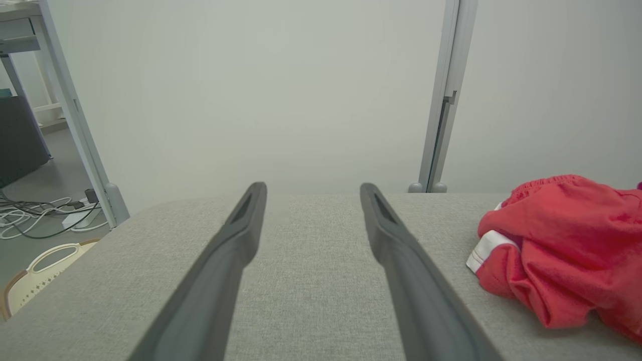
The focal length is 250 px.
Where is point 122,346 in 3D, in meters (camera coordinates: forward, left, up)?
(0.202, 0.173, -0.151)

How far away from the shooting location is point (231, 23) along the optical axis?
57.3 cm

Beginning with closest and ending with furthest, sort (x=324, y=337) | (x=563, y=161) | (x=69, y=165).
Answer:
1. (x=324, y=337)
2. (x=563, y=161)
3. (x=69, y=165)

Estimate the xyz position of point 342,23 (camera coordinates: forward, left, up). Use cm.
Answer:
(56.5, -4.7, 34.5)

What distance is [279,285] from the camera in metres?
0.26

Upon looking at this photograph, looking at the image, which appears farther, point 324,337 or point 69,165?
point 69,165

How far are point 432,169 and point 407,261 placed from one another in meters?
0.72

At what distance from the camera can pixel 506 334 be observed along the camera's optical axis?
0.20m

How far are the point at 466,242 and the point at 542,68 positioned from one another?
575 millimetres

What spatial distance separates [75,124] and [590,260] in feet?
3.63

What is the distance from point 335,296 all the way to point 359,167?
50.4 cm

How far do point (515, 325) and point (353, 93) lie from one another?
0.55 metres

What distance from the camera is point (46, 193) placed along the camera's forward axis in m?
1.22

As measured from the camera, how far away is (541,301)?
0.612ft

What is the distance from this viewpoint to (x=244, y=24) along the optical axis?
573mm

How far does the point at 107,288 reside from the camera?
26.2cm

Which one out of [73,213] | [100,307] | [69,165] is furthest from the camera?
[69,165]

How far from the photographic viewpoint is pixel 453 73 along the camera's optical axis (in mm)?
603

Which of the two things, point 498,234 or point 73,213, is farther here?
point 73,213

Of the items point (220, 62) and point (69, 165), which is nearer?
point (220, 62)

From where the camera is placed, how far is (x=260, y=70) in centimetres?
61.6

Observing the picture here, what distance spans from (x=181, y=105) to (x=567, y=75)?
995mm

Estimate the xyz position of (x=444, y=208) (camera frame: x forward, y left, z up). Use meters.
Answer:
(0.383, -0.191, -0.057)
